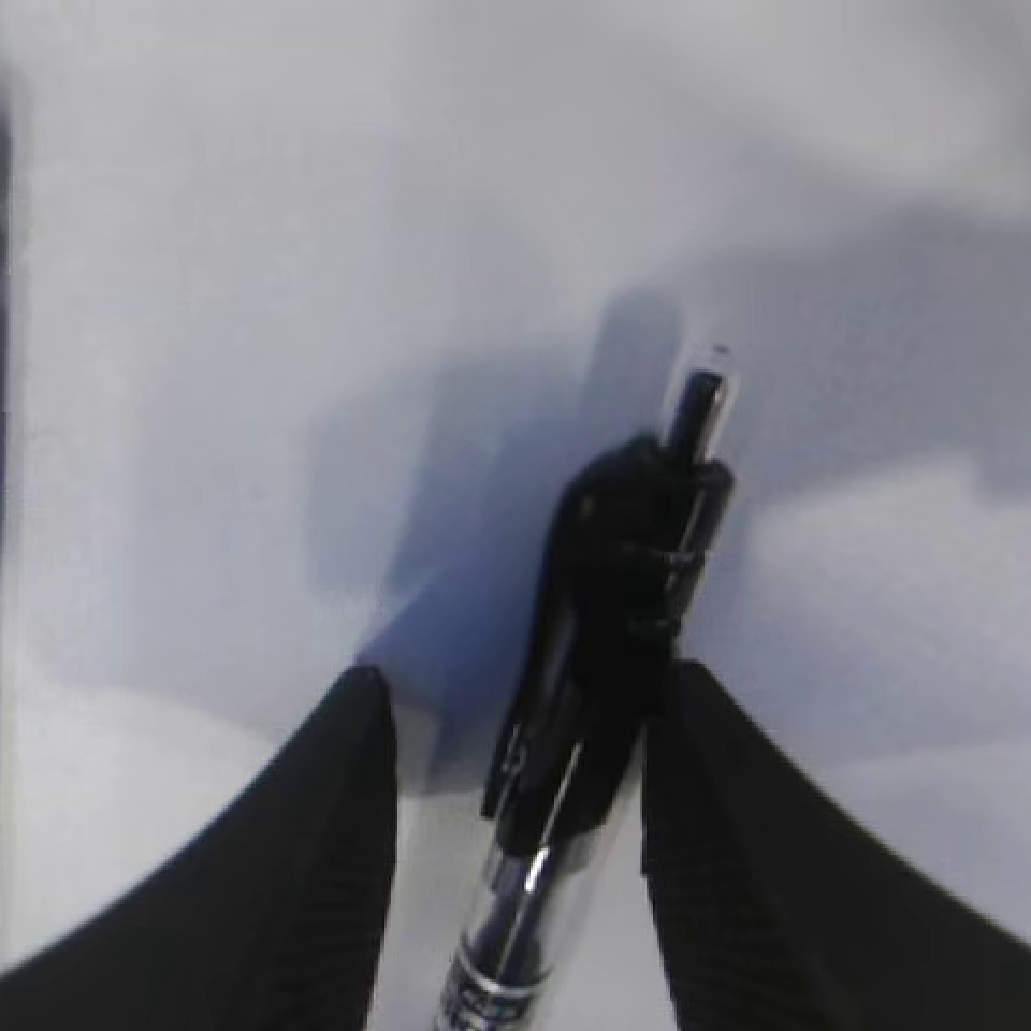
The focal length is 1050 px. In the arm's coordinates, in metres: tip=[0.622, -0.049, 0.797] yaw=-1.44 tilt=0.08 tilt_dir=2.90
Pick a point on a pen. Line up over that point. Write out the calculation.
Pen: at (636, 520)
Going straight down, the gripper lands at: (513, 696)
Error right in the picture ≈ 0.013 m
Error up in the picture ≈ 0.027 m
Picture right, in the arm's axes = (cos(yaw), sin(yaw)) = (cos(-1.44), sin(-1.44)) = (0.130, -0.991)
Picture up, in the arm's axes = (-sin(yaw), cos(yaw)) = (0.991, 0.130)
Move = error right × picture right + error up × picture up = 0.013 × (0.130, -0.991) + 0.027 × (0.991, 0.130) = (0.028, -0.009) m
Target = tip + move = (0.622, -0.049) + (0.028, -0.009) = (0.650, -0.058) m
Length of the move = √(0.028² + (-0.009)²) = 0.029 m
Lined up to begin with (within 0.02 m)? 0.029 ≥ 0.02, so no
